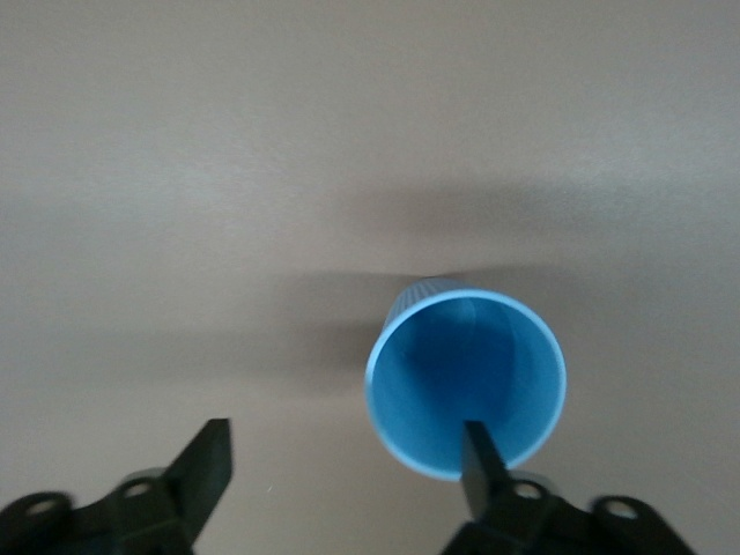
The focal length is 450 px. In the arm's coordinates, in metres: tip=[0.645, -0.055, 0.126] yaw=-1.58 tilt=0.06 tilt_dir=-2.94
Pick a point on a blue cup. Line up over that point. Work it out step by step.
Blue cup: pixel (466, 382)
Spot straight below the gripper: (354, 355)
Error right in the picture ~ 0.063 m
Error up in the picture ~ -0.006 m
Picture right, in the arm's axes = (cos(yaw), sin(yaw)) = (cos(-1.58), sin(-1.58)) = (-0.009, -1.000)
Picture up, in the arm's axes = (-sin(yaw), cos(yaw)) = (1.000, -0.009)
Move = error right * picture right + error up * picture up = 0.063 * (-0.009, -1.000) + (-0.006) * (1.000, -0.009) = (-0.007, -0.063) m
Target = tip + move = (0.645, -0.055) + (-0.007, -0.063) = (0.638, -0.118) m
Length of the move = sqrt((-0.007)**2 + (-0.063)**2) = 0.063 m
Lined up before the move (within 0.02 m)? 0.063 >= 0.02, so no
